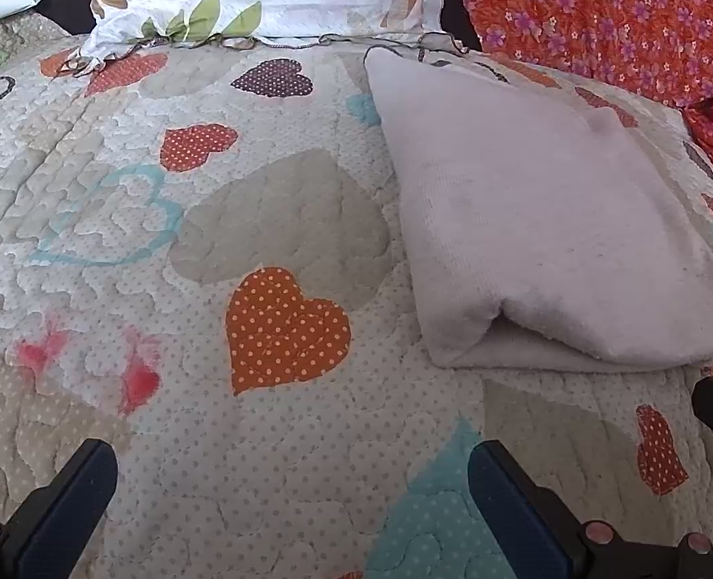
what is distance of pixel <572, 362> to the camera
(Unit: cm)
It's about 16.6 centimeters away.

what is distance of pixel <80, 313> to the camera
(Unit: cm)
It's about 16.1 centimeters away.

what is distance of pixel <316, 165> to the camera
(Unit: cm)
It's about 25.6 centimeters away.

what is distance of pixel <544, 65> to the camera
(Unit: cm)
It's about 52.1 centimeters away.

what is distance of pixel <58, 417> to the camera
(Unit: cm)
It's about 12.6 centimeters away.

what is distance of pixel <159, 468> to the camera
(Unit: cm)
It's about 12.4 centimeters away.

